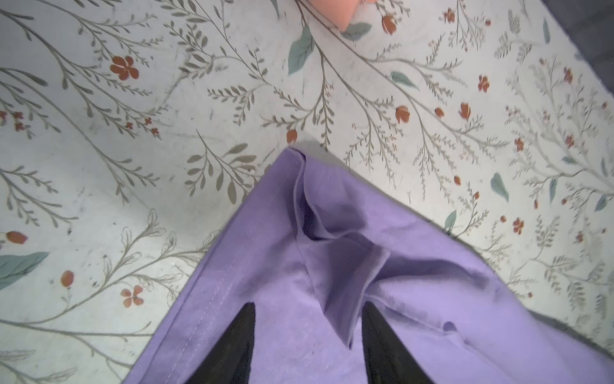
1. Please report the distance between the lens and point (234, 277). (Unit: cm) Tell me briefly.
Around 14.3 centimetres.
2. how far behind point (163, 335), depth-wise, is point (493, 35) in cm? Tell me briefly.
About 9.6 centimetres.
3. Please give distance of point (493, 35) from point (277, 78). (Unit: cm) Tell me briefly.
Roughly 23.9 centimetres.
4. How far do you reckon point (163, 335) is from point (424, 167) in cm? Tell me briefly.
That's roughly 22.5 centimetres.
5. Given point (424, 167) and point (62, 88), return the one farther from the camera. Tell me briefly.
Point (424, 167) lies farther out.
